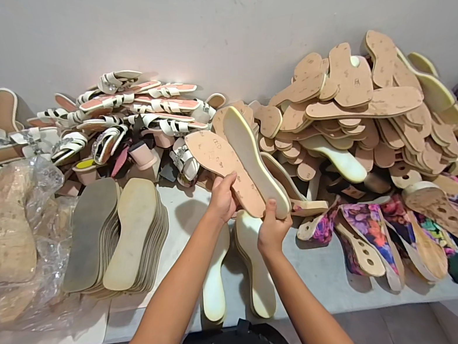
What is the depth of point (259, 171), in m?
0.41
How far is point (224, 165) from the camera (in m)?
0.43
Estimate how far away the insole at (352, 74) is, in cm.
52.0
